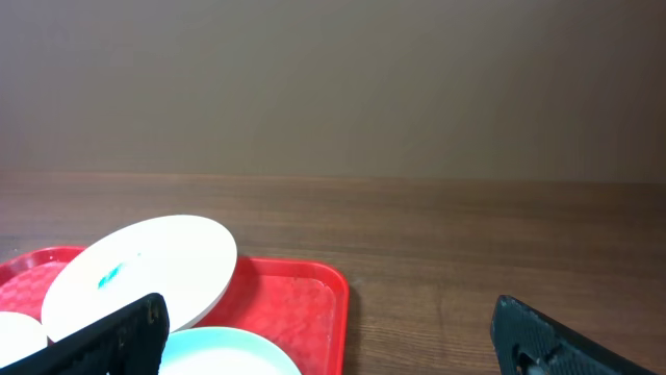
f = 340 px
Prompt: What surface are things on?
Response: A brown wooden tabletop

Prompt: Give me the depth of the white plate near x=157, y=272. Reply in plain English.
Response: I'd say 38.8 cm.

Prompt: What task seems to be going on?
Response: The gripper seems to be putting plates into a red tray or taking them out of it.

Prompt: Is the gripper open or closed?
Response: The gripper is open, with its two fingers wide apart.

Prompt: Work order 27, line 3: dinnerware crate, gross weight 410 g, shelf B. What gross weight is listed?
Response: The listed gross weight is 410 g.

